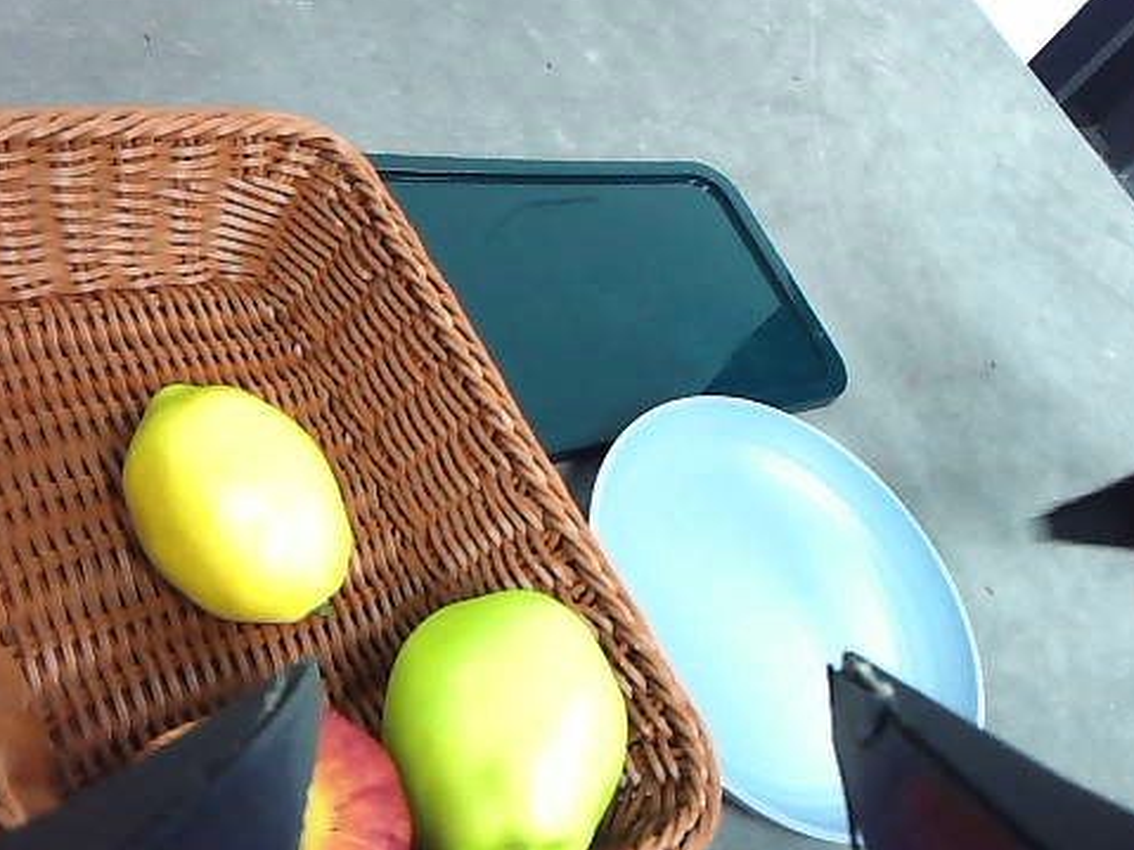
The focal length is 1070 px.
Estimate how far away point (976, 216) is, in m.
0.776
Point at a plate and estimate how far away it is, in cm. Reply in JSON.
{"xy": [775, 593], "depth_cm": 47.9}
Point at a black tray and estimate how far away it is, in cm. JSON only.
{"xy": [609, 282], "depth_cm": 52.7}
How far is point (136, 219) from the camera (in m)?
0.372
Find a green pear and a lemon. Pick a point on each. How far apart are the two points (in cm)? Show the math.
Green pear: at (503, 730), depth ~ 28.2 cm
Lemon: at (237, 503), depth ~ 30.0 cm
Offset in the image plane ~ 9.6 cm
Depth offset = 30.0 - 28.2 = 1.8 cm
Straight-line distance = sqrt(offset in the image plane**2 + depth offset**2) = sqrt(9.6**2 + 1.8**2) = 9.8 cm
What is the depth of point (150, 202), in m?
0.372
